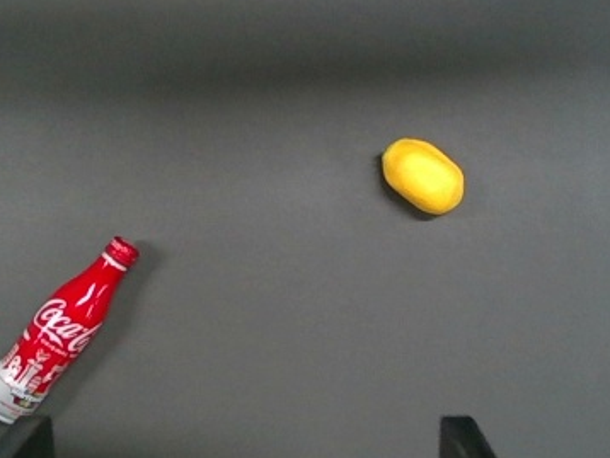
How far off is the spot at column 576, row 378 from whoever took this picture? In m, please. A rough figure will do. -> 0.65 m.
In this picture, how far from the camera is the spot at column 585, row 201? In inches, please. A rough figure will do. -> 26 in.
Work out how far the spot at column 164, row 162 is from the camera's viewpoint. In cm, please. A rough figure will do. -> 63 cm.
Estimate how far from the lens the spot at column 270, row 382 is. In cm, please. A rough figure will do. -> 63 cm.
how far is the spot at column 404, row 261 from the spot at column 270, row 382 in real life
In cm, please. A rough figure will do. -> 17 cm.
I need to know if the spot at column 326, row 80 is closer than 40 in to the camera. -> Yes.
